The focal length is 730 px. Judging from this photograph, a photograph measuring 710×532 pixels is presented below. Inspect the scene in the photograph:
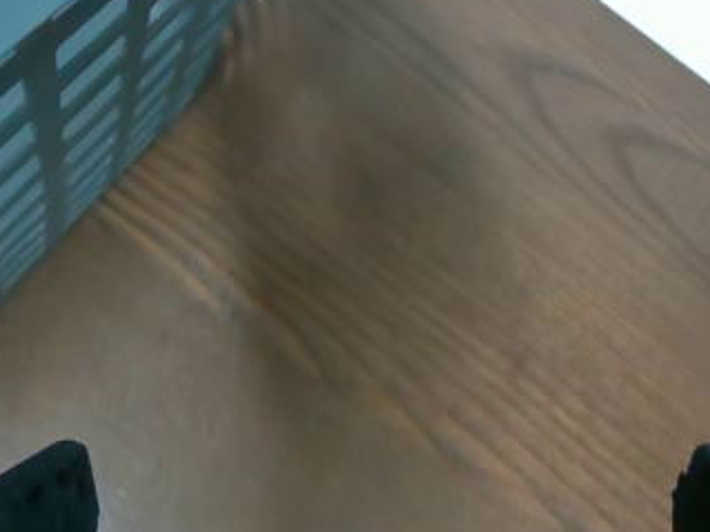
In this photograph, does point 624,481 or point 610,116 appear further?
point 610,116

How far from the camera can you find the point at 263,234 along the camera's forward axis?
1.311 feet

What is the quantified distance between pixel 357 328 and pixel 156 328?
10.5 cm

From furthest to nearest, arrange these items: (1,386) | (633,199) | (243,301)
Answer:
(633,199)
(243,301)
(1,386)

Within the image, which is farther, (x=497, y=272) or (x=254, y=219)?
(x=497, y=272)

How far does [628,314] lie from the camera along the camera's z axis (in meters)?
0.454

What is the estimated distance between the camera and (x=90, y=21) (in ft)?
0.558

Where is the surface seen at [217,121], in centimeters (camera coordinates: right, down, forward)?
(-7.8, -8.3, 41.1)

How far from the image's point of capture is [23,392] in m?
0.344

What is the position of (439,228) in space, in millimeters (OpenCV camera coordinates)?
(51, -23, 433)

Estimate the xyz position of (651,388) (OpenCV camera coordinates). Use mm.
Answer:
(183, 75, 444)

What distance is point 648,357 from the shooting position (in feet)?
1.475

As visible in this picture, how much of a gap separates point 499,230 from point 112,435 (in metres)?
0.247

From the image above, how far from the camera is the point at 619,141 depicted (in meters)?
0.493

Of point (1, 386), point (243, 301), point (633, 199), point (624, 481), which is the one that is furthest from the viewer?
point (633, 199)

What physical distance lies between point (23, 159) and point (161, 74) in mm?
79

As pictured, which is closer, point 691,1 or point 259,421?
point 259,421

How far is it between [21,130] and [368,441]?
0.256 m

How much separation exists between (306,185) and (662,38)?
31.0 centimetres

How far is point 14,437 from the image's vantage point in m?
0.339

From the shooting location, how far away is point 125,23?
19.1 cm

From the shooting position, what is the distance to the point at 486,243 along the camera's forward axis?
439mm

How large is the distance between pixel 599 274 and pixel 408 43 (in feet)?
0.636
